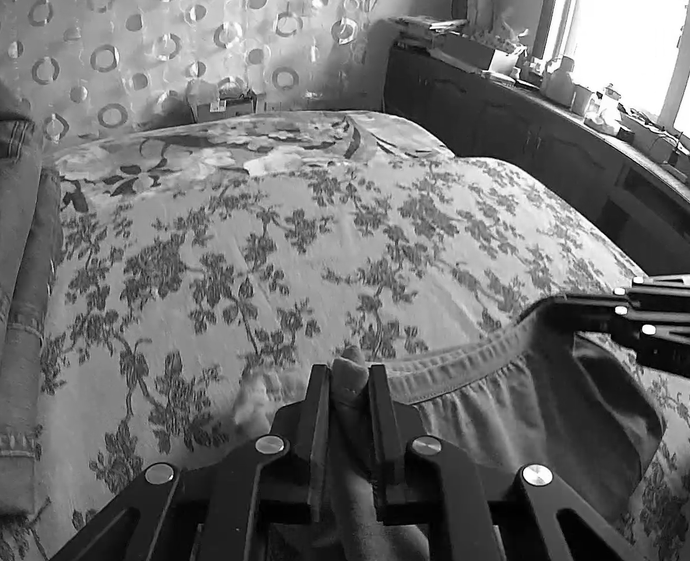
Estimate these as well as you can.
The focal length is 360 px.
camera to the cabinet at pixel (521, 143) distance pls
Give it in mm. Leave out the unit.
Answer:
1295
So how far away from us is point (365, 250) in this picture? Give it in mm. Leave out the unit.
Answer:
257
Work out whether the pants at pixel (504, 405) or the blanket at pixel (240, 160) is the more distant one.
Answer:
blanket
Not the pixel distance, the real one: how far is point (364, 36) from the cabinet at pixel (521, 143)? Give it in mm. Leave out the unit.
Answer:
1053
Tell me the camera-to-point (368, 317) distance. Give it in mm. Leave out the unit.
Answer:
210
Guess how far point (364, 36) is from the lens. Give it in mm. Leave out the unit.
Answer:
1652
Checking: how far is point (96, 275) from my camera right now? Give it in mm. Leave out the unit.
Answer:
207
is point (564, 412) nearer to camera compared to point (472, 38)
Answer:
Yes.
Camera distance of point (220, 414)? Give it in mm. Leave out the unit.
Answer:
155
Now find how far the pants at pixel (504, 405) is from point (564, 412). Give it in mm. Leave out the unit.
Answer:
41
